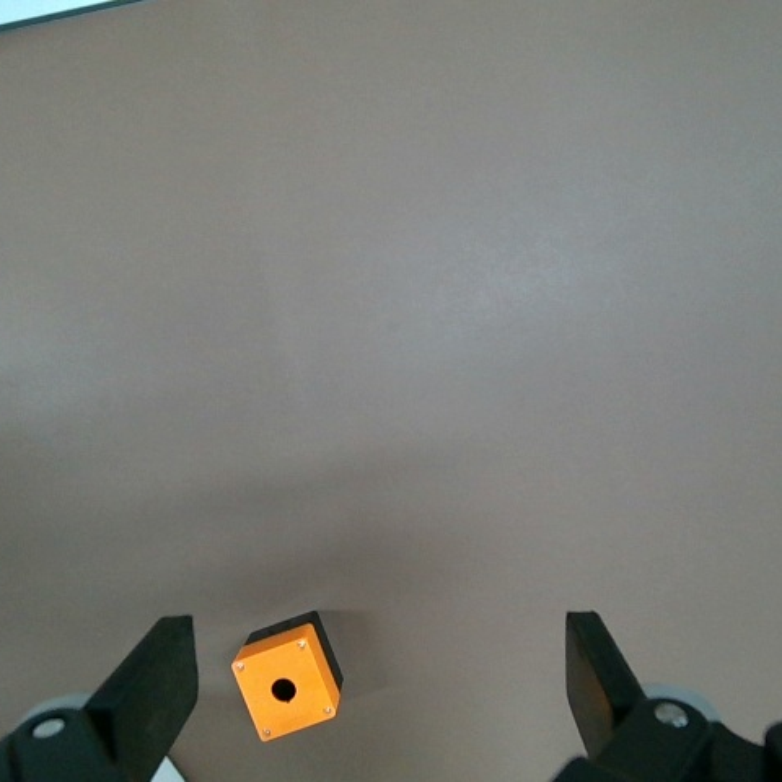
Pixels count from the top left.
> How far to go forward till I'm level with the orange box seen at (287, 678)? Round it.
approximately 0.37 m
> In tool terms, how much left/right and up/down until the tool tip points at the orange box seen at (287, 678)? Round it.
left 0.10 m, then down 0.23 m
